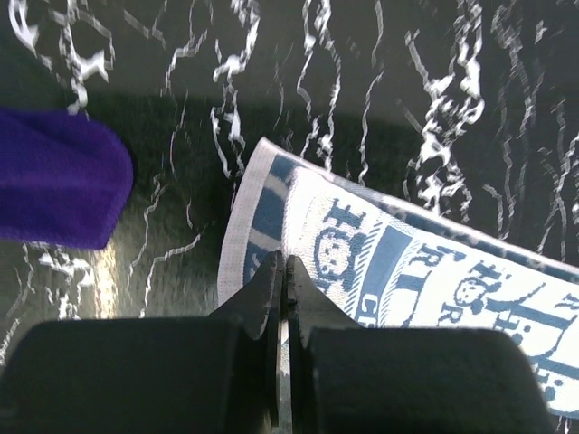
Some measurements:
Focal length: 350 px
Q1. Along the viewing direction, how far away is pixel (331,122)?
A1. Around 25.2 cm

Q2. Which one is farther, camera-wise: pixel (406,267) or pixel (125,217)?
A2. Pixel (406,267)

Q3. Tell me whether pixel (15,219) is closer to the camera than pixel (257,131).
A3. Yes

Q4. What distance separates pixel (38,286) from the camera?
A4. Around 20.5 cm

